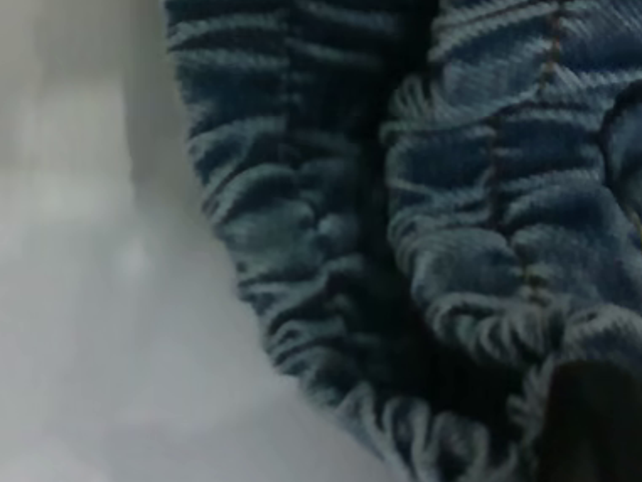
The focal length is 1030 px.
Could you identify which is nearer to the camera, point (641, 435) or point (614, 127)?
point (641, 435)

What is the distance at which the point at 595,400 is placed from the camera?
117 millimetres

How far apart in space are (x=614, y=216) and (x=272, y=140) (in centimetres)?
4.8

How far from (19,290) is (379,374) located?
54mm

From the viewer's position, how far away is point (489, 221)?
0.144 metres

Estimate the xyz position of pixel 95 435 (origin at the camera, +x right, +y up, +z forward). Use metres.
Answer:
(-0.035, -0.030, 0.159)

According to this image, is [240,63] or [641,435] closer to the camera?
[641,435]

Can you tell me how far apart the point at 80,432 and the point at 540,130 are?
3.22 inches

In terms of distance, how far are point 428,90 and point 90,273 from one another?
0.188 feet

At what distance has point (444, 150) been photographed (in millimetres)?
144

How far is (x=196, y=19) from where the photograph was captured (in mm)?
141

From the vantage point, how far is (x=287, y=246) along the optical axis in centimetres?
14.5

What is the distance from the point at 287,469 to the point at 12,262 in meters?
0.060

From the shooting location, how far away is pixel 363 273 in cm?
14.7

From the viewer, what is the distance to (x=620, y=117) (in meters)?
0.152

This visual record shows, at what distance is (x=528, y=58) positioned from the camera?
142mm

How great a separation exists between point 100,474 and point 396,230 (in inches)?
2.40

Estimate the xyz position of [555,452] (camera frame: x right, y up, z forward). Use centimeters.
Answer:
(2.7, -2.4, 12.3)

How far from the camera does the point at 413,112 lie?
0.145 m

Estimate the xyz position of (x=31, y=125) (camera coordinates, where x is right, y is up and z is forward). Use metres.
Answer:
(-0.042, 0.017, 0.148)

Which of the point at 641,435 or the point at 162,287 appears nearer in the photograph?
the point at 641,435
